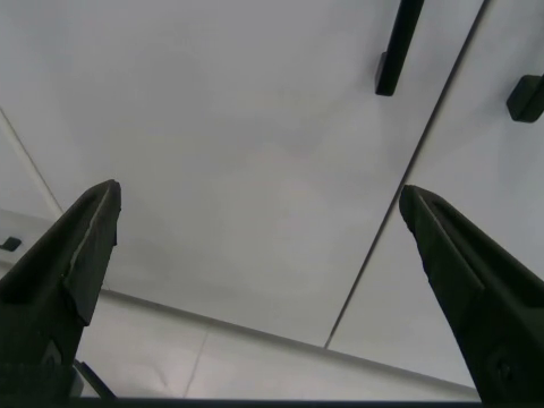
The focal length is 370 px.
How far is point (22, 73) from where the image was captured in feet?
1.014

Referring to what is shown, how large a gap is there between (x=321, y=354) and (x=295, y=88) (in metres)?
0.552

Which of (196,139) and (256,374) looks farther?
(256,374)

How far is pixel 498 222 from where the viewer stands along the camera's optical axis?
32.1 centimetres

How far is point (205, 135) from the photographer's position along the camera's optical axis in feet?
1.052

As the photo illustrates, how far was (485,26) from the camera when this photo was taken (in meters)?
0.218

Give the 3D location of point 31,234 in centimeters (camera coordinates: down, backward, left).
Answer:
(4.8, -55.0, 38.0)

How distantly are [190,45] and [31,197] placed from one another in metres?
0.345

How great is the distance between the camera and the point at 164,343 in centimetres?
69.1

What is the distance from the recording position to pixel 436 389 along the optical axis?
0.658 m

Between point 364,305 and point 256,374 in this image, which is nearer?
point 364,305

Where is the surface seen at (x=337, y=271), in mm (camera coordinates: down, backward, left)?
(76, -427, -72)

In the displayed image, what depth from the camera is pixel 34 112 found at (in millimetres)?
344

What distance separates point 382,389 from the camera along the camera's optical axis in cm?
65.2

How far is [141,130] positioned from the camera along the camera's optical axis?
33.2 centimetres

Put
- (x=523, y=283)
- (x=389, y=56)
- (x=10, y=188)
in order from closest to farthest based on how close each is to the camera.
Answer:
(x=523, y=283) → (x=389, y=56) → (x=10, y=188)

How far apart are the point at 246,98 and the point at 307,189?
0.104 meters

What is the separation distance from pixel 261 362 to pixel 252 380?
3.5 centimetres

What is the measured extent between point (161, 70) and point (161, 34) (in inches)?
1.16

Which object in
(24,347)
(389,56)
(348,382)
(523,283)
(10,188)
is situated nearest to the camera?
(24,347)

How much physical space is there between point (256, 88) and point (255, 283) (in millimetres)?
291

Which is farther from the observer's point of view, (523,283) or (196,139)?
(196,139)

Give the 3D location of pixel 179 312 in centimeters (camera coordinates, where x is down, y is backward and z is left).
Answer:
(21.7, -73.1, 18.6)
